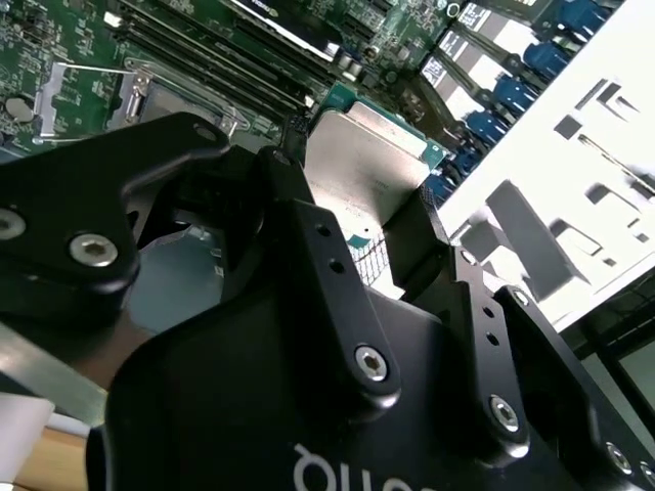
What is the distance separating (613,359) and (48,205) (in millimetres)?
1673

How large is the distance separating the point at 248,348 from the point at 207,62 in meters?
0.29

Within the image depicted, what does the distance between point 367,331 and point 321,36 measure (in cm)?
21.2

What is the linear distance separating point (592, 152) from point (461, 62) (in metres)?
0.16

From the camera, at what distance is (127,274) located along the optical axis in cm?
6.4

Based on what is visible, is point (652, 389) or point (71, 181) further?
point (652, 389)

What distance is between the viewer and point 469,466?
7.0 cm

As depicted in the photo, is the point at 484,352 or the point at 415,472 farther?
the point at 484,352

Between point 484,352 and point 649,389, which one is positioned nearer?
point 484,352

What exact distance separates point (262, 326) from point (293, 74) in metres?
0.28

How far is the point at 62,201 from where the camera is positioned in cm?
6.8

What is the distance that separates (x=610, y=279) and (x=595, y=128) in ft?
0.69

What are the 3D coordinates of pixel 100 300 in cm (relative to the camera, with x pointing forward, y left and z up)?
(6.2, 3.4, -0.9)

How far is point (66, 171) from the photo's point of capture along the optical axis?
2.91 inches

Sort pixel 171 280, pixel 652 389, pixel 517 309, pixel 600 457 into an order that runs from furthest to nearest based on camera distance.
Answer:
pixel 652 389 → pixel 171 280 → pixel 517 309 → pixel 600 457

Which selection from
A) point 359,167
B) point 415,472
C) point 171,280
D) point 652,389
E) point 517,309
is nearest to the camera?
point 415,472

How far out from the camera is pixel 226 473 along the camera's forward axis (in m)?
0.05

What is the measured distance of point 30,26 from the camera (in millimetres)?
289

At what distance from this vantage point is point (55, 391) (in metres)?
0.06

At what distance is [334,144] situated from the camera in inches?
5.40

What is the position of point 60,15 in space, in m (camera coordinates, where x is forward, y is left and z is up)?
(0.285, 0.188, 0.163)

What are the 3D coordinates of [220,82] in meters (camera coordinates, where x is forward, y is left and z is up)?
(0.312, 0.081, 0.125)

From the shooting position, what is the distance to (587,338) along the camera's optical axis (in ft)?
4.74
